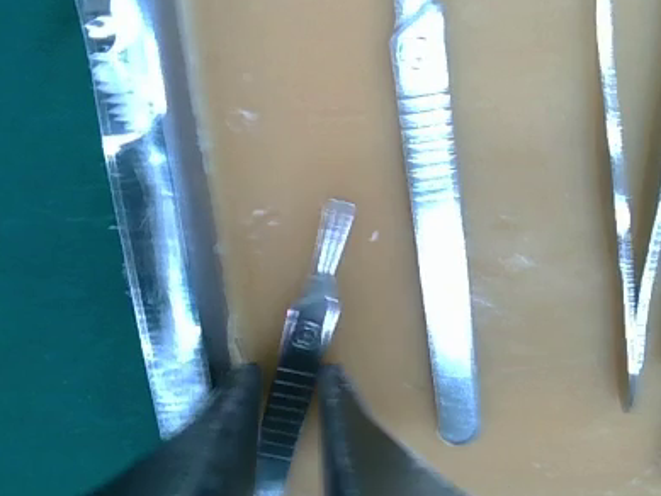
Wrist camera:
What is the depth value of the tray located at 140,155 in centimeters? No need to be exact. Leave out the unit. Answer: 13
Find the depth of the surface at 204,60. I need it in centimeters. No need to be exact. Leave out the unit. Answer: 13
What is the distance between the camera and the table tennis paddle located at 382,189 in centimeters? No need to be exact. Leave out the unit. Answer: No table tennis paddle in view
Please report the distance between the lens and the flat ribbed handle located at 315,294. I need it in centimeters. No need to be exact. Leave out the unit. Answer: 14
